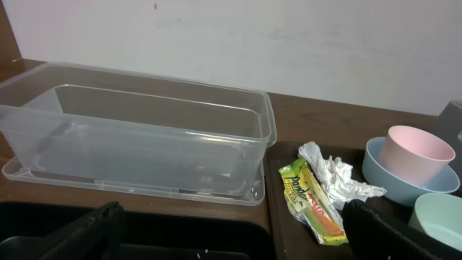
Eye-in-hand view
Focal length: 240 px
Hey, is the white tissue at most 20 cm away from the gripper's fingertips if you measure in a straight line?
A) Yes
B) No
B
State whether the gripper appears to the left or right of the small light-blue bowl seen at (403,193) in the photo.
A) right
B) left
B
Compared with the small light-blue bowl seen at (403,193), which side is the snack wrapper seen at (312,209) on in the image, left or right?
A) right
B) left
B
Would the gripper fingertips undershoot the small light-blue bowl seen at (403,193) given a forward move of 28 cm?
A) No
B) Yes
A
